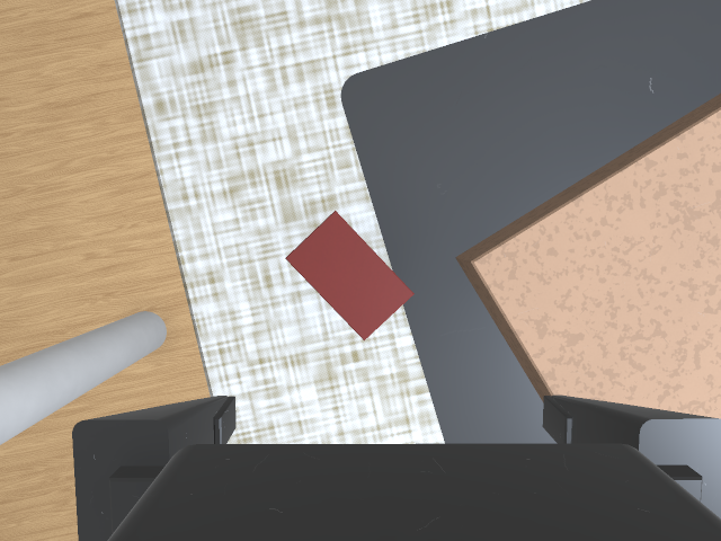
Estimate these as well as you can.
Which would the camera see as farther away: the block @ x=349, y=275 or the point at x=261, y=14?

point at x=261, y=14

In this picture, how far from the camera is the box @ x=620, y=276, in m? Round it. Leave out the unit.

0.19

what is distance between the point at x=198, y=389 and the block @ x=349, y=275
Give it in m. Round it. Leave out the unit.

1.06

Tell me which of the point at x=532, y=113 and the point at x=362, y=308 is more distant from the lens.

point at x=532, y=113

How much distance separates the camera from the point at x=656, y=40, in m? Round it. Leave out the unit.

0.21

In terms of distance to the camera, which is greater: the point at x=215, y=299 or the point at x=198, y=389?

point at x=198, y=389

How far away from the viewer does the point at x=330, y=320 sit, in m? Round it. Leave out the unit.

0.22

